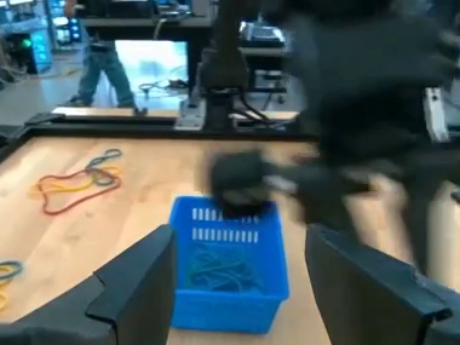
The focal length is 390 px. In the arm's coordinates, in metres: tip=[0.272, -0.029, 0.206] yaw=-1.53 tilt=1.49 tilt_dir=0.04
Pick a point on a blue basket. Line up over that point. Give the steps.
Blue basket: pixel (228, 260)
Where the gripper would land: below the image
Error right in the image ≈ 0.014 m
Error up in the image ≈ 0.261 m
Image right, in the arm's axes = (cos(yaw), sin(yaw)) = (cos(-1.53), sin(-1.53)) = (0.041, -0.999)
Image up, in the arm's axes = (-sin(yaw), cos(yaw)) = (0.999, 0.041)
Move = error right × image right + error up × image up = 0.014 × (0.041, -0.999) + 0.261 × (0.999, 0.041) = (0.261, -0.003) m
New position = tip + move = (0.272, -0.029) + (0.261, -0.003) = (0.533, -0.032) m
Length of the move = √(0.261² + (-0.003)²) = 0.261 m
Lined up before moving (within 0.02 m)? 0.261 ≥ 0.02, so no
